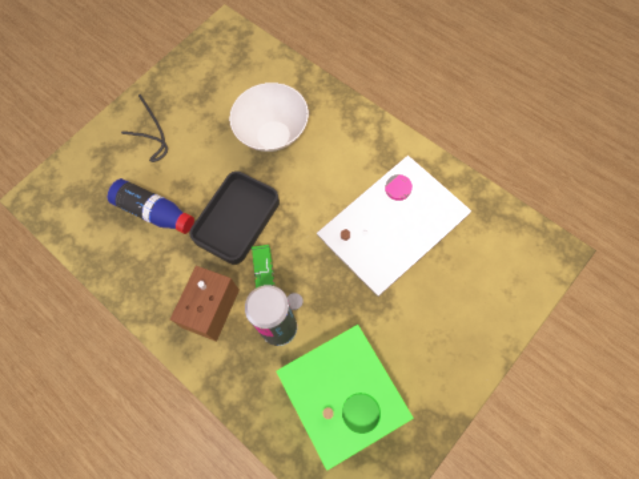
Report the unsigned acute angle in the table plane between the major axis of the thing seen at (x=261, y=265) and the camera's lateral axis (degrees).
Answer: 82
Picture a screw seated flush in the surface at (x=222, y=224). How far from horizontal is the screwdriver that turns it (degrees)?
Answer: 90
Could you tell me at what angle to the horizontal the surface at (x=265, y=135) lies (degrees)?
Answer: 2
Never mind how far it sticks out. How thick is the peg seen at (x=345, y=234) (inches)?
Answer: 0.6
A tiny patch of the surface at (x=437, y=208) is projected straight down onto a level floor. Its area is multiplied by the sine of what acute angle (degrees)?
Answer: 90
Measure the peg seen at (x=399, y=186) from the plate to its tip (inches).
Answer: 0.4
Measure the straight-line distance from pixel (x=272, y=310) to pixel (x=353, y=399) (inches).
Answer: 6.5
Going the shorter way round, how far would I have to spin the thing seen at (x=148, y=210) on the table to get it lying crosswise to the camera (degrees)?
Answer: 27
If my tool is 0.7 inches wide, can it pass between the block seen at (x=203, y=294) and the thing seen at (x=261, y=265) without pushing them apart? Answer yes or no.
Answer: Yes
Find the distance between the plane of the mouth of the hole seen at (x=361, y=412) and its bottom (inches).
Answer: 1.0
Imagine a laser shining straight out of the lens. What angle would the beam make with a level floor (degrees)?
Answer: 69
